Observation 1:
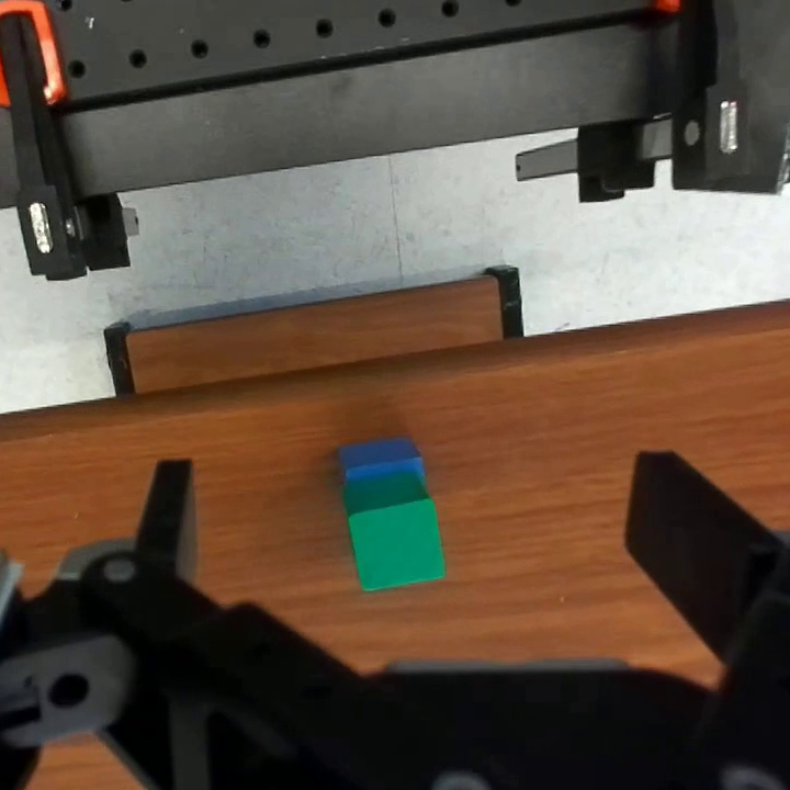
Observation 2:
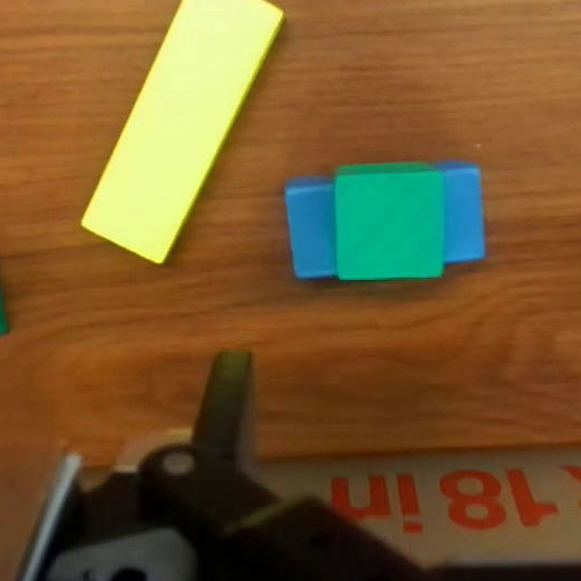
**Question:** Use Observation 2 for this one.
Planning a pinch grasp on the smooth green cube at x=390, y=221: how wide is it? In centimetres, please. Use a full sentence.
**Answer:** The real width of the smooth green cube at x=390, y=221 is roughly 2.9 centimeters.

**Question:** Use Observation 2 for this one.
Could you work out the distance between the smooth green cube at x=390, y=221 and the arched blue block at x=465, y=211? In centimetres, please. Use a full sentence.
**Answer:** Going straight from the smooth green cube at x=390, y=221 to the arched blue block at x=465, y=211 covers 3.5 centimeters.

